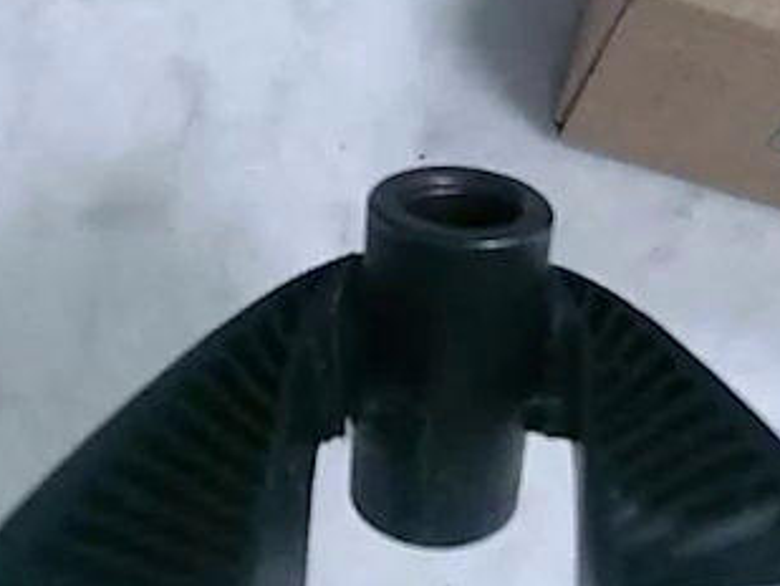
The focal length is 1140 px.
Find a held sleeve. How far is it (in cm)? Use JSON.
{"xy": [445, 407], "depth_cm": 11.9}
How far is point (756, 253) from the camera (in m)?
0.207
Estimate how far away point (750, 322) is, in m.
0.201
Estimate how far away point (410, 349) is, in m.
0.118
